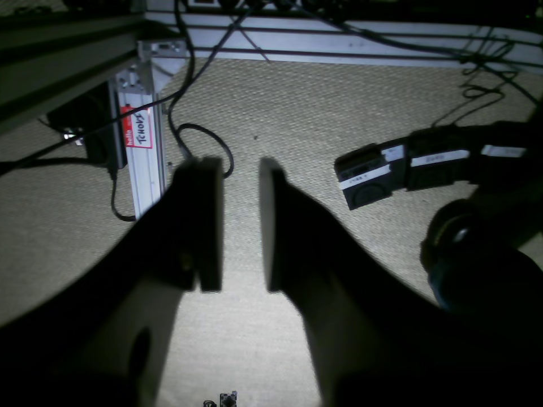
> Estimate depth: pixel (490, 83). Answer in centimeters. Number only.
63.4
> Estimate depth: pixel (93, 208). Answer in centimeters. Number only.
74.0
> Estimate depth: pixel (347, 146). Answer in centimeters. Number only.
67.8
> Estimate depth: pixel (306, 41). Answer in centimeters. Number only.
50.0
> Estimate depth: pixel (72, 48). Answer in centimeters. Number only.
27.7
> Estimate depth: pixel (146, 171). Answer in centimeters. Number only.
61.7
